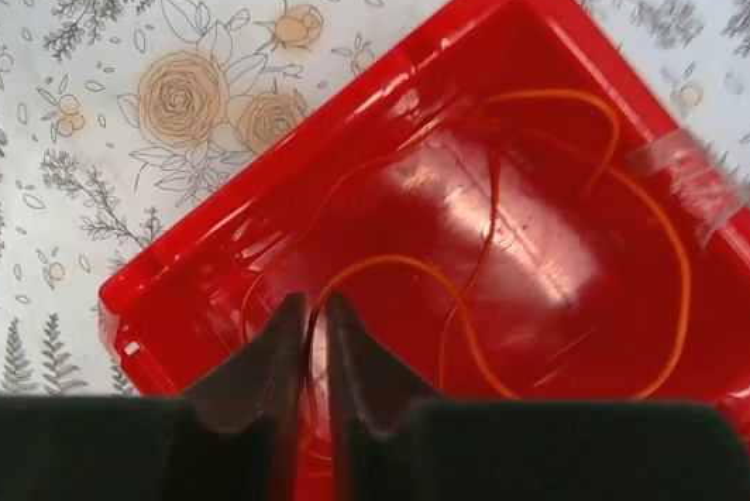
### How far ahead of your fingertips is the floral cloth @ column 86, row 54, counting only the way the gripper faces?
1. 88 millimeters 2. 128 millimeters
2

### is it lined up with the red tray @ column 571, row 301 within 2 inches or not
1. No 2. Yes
1

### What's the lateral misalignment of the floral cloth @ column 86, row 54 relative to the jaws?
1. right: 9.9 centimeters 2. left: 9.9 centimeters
2

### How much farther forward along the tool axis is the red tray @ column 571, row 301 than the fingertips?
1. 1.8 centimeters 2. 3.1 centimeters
2

